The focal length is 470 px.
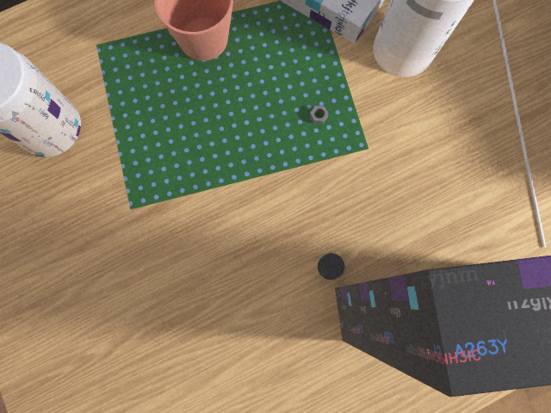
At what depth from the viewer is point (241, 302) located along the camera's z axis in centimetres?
52.7

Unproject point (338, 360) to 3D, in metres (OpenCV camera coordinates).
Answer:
(0.070, 0.170, 0.516)

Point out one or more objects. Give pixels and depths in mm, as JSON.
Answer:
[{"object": "jar", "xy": [14, 99], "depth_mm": 430}, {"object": "box", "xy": [495, 322], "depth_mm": 223}, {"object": "cap", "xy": [331, 266], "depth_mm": 521}, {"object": "cup", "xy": [196, 21], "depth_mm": 591}]

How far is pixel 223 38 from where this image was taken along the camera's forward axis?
550mm

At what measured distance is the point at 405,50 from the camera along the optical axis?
529 millimetres

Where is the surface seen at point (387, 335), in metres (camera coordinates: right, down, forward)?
(0.076, 0.087, 0.316)

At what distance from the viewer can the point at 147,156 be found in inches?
22.00

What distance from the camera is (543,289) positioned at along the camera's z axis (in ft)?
0.74

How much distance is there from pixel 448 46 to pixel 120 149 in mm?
428

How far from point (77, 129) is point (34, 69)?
10.8 centimetres

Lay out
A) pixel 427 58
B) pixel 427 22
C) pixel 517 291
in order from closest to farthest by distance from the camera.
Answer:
pixel 517 291 → pixel 427 22 → pixel 427 58

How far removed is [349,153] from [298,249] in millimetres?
132

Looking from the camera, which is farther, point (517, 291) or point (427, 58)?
point (427, 58)

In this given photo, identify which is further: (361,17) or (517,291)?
(361,17)

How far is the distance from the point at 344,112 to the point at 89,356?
0.41 metres

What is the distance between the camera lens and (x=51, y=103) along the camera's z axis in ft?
1.58

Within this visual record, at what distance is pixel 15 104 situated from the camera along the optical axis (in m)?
0.43

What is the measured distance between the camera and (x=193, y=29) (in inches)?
23.19
